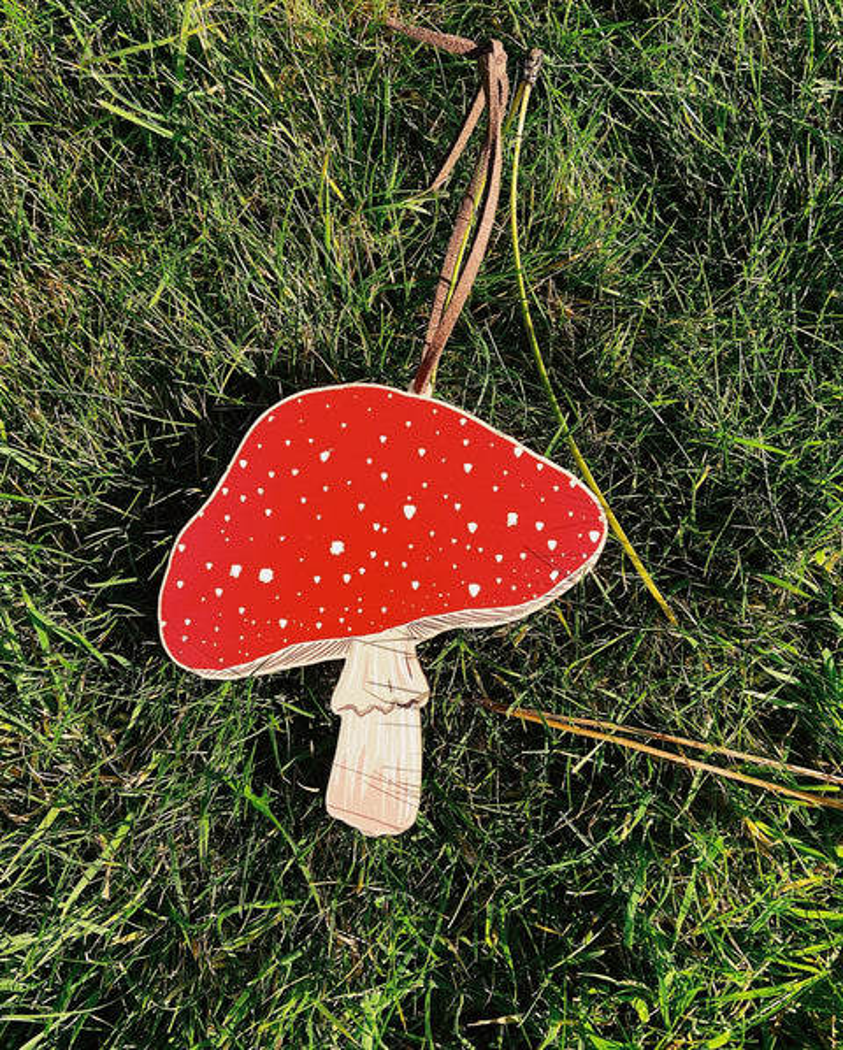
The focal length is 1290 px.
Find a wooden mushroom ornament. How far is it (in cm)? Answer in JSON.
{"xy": [376, 532], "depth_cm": 29.1}
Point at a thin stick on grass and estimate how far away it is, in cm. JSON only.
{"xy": [536, 350], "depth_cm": 32.5}
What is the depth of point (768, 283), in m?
0.342
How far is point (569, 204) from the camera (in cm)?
34.4
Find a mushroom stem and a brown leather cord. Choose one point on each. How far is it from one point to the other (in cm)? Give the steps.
Mushroom stem: pixel (378, 736), depth ≈ 30.9 cm
Brown leather cord: pixel (475, 190), depth ≈ 30.8 cm
Gap across the image ≈ 13.3 cm
Depth gap = 30.9 − 30.8 = 0.1 cm
Straight-line distance = √(gap across the image² + depth gap²) = √(13.3² + 0.1²) = 13.3 cm
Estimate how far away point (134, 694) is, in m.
0.329
